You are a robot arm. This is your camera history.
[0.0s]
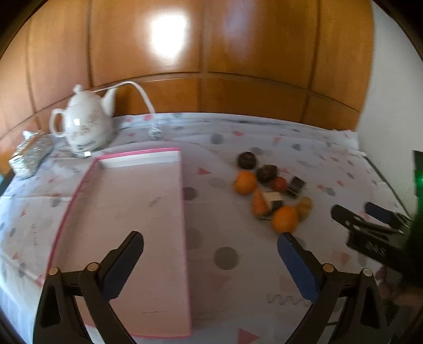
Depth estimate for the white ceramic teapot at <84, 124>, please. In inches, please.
11.6

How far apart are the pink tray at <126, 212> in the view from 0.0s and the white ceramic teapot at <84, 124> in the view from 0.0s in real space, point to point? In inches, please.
10.9

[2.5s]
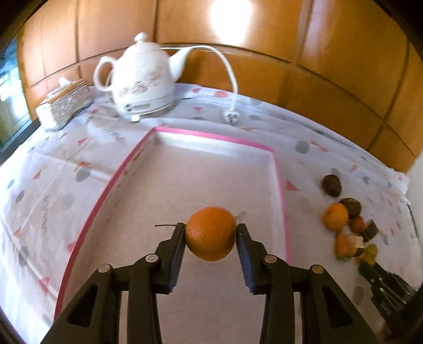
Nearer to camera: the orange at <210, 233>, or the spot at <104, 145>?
orange at <210, 233>

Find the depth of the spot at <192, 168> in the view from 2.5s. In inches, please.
8.6

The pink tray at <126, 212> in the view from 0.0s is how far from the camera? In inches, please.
8.6

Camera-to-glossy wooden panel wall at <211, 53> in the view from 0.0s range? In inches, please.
14.5

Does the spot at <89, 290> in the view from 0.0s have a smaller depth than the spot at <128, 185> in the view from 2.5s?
yep

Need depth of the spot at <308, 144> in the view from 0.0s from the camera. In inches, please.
16.2

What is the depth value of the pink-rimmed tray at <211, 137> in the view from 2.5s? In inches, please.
9.1

